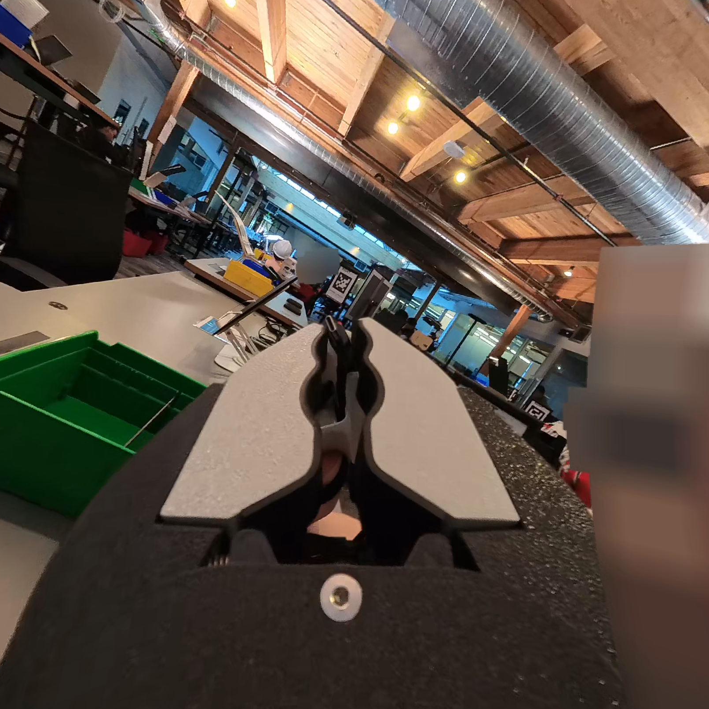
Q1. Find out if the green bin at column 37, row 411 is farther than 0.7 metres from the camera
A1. nope

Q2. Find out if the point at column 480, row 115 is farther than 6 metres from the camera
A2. nope

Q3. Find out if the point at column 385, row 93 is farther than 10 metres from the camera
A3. nope

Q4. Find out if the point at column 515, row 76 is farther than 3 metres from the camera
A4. nope

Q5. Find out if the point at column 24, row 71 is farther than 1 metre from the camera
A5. yep

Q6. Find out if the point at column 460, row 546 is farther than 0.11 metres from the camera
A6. nope

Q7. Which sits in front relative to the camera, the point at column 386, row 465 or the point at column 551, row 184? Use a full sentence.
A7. Between the point at column 386, row 465 and the point at column 551, row 184, the one closer to the camera is the point at column 386, row 465.

